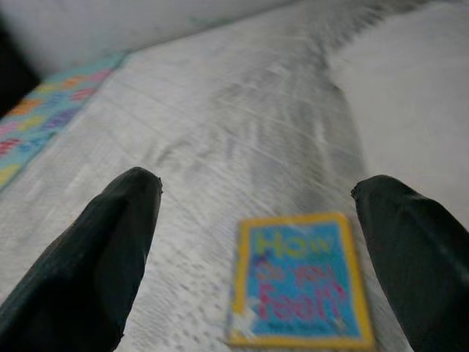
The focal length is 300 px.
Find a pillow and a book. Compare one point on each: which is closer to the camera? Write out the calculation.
Pillow: at (401, 75), depth ≈ 42.5 cm
Book: at (298, 293), depth ≈ 38.7 cm
Depths: 38.7 < 42.5
Closer: book
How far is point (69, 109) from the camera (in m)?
1.186
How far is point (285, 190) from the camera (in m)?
0.532
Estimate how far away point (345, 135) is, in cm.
59.5
